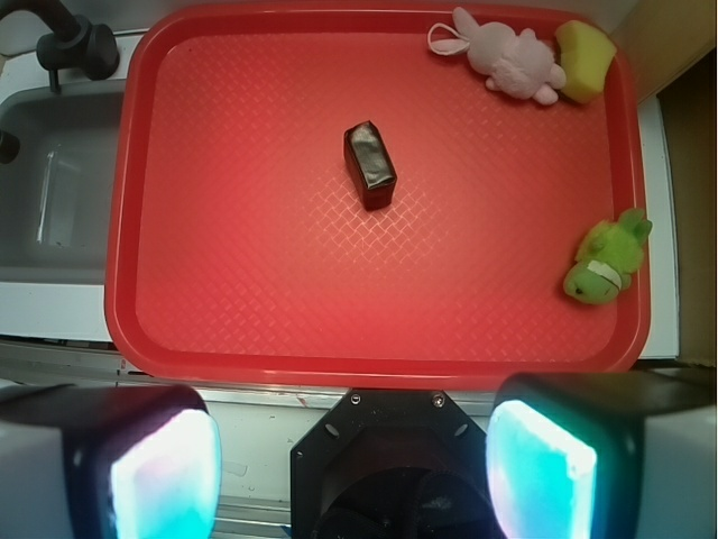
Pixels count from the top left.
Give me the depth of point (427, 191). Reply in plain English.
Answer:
The camera is 10.8 in from point (427, 191).
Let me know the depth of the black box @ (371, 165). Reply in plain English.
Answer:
It's roughly 9.6 in from the lens.
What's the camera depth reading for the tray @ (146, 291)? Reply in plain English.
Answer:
It's 10.6 in away.
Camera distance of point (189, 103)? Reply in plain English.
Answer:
I'd say 11.1 in.
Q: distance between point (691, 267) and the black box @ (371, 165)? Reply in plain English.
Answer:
Somewhere around 9.9 in.
